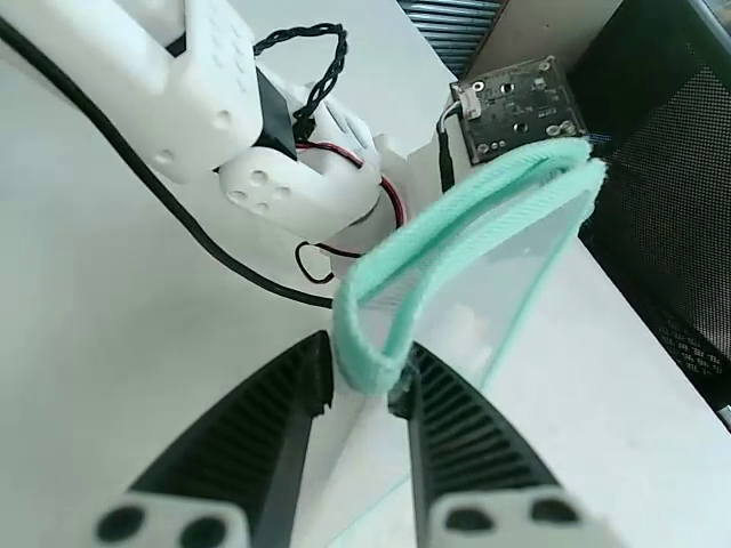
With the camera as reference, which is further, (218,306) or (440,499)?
(218,306)

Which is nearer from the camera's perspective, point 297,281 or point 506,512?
point 506,512

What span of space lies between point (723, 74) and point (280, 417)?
2.248 feet

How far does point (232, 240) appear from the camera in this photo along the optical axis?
338 mm

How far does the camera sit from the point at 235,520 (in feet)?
0.25

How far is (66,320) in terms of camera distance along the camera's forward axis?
276 millimetres

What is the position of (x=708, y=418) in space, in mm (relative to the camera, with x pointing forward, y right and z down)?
(492, 331, 144)

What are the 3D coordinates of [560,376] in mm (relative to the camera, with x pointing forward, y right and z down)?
(436, 168, 92)

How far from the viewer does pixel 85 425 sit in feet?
0.85

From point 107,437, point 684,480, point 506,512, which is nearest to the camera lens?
point 506,512

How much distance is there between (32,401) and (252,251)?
0.15 metres

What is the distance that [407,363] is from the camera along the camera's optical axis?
123 millimetres

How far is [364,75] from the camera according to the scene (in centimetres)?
48.6

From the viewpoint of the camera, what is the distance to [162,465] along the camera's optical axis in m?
0.09

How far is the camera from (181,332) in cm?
29.9

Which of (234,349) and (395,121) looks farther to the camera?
(395,121)

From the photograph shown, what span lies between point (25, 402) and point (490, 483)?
250mm

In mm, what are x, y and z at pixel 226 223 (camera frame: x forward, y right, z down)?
(341, -87, -29)

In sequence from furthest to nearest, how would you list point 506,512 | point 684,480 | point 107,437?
1. point 684,480
2. point 107,437
3. point 506,512

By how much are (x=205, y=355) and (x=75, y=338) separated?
2.63 inches

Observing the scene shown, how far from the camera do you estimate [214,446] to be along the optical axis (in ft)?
0.31

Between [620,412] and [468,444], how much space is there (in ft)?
1.37

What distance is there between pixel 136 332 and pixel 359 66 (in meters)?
0.32
